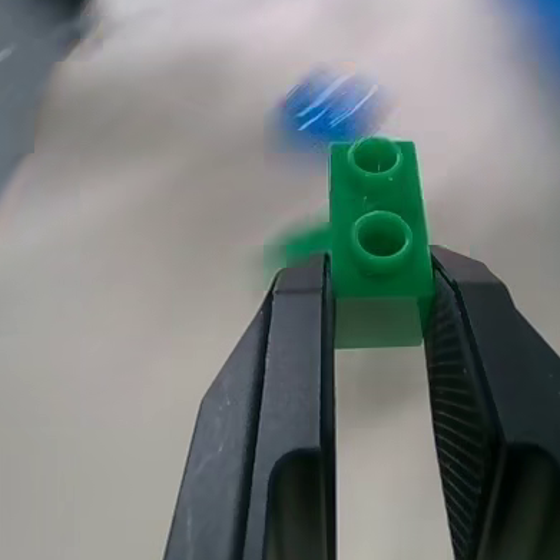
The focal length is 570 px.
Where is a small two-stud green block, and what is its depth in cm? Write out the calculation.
Pixel: (378, 232)
Edge pixels: (374, 138), (386, 345)
Span in pixels = √((386 − 374)² + (345 − 138)²) = 207 px
Actual span ≈ 3.7 cm
Depth = focal length × actual span / span in pixels = 570 × 3.7 / 207 = 10.2 cm
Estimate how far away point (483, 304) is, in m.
0.076
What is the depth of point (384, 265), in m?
0.087
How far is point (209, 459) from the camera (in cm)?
5.9
